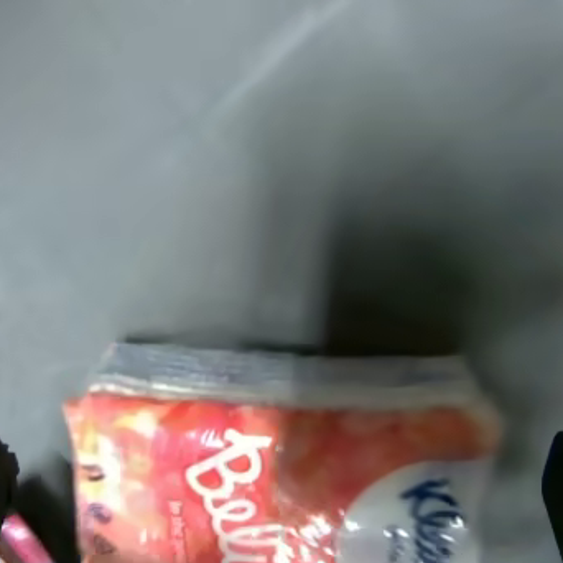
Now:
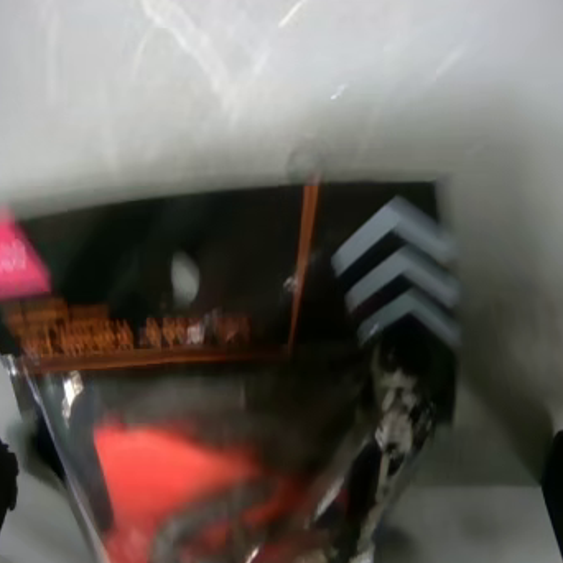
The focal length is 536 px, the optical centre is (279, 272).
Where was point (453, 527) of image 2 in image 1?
out of view
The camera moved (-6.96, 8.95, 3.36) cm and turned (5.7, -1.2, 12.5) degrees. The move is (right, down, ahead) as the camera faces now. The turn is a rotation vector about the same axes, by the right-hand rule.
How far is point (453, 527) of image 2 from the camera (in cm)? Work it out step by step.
Same point in image 1: out of view, so can't triangulate
Depth by eye ≈ 10.3 cm
